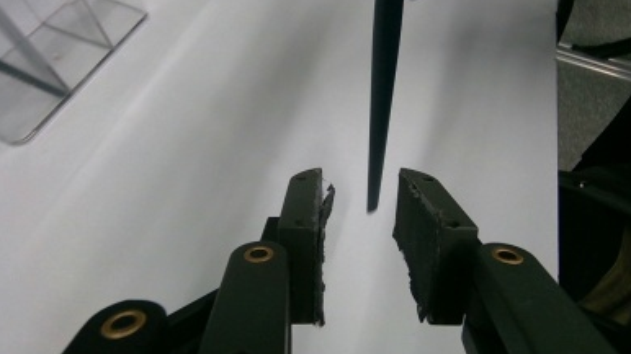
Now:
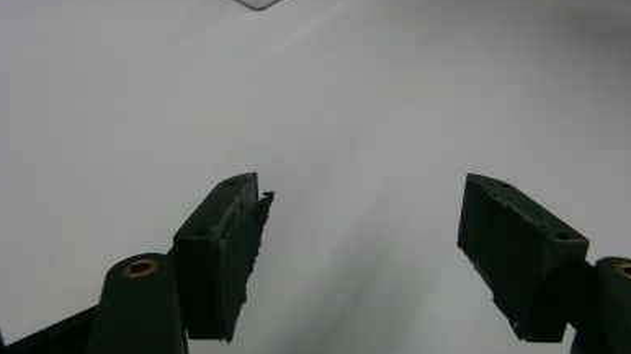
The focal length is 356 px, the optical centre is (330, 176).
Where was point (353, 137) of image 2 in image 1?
hidden
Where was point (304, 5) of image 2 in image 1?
[92, 113]
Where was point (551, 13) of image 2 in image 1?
[406, 47]
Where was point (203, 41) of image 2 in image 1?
out of view
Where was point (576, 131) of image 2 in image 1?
hidden
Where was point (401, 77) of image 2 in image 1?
[235, 207]
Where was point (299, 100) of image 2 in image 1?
[102, 291]
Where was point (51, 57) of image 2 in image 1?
out of view
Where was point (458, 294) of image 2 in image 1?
out of view
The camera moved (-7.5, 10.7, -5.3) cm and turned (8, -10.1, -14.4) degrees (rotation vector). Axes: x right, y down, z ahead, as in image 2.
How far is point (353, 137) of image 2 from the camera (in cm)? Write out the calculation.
Match in image 1: hidden, so can't triangulate
Depth ≈ 22.2 cm
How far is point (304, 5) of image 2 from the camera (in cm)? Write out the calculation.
Match in image 1: (92, 113)
Lens distortion: small
With the camera's turn undone = (92, 113) rotated by (-8, 10.1, 14.4) degrees = (192, 123)
Shift in y = 123 - 5 = 118 px
Pixels from centre = 123 - 176 = -53 px
Depth = (focal length · move down - pixels from centre · move ahead) / shift = (356 · 10.7 - (-53) · (-5.3)) / 118 = (3809.2 - 280.9) / 118 = 3528.3 / 118 = 29.9 cm
